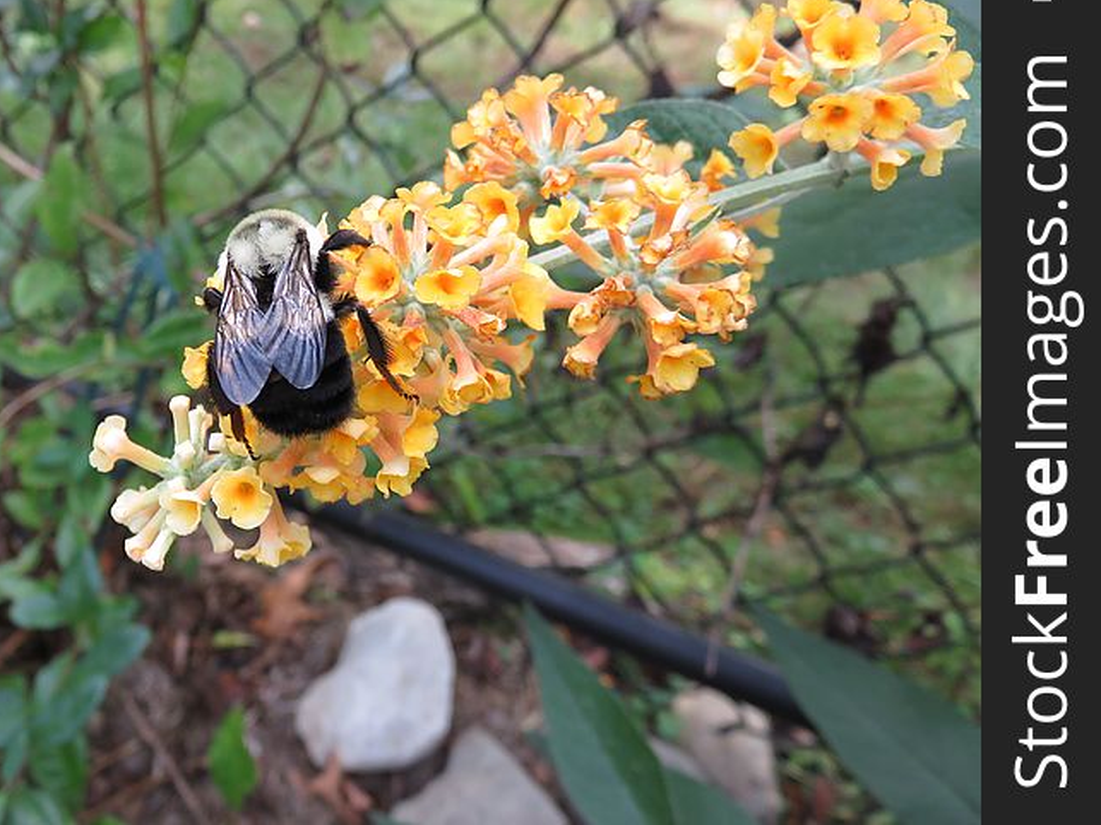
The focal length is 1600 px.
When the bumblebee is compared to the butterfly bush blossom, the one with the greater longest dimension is the butterfly bush blossom.
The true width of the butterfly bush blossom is 33 mm.
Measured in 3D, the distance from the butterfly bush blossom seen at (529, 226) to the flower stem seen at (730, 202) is 22 mm.
